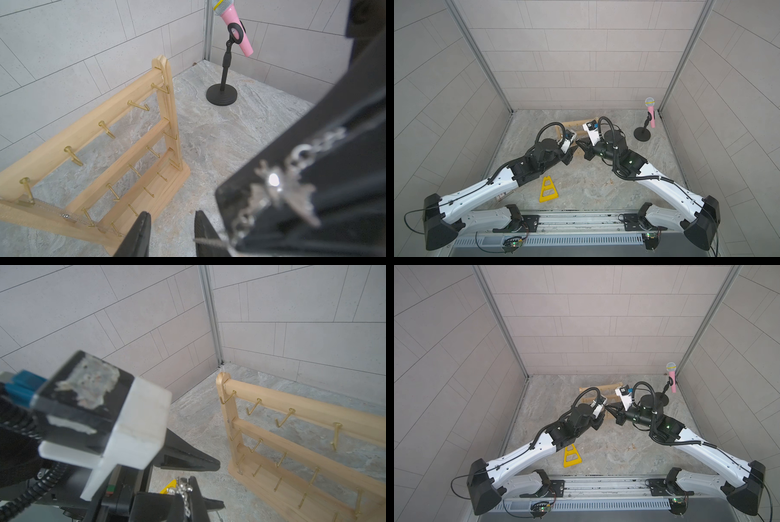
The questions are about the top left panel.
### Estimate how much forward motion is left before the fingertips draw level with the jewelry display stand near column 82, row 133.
7 cm

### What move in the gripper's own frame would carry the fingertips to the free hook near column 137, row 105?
Left 4 cm / up 3 cm / forward 12 cm

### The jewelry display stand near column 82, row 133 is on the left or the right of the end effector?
Left

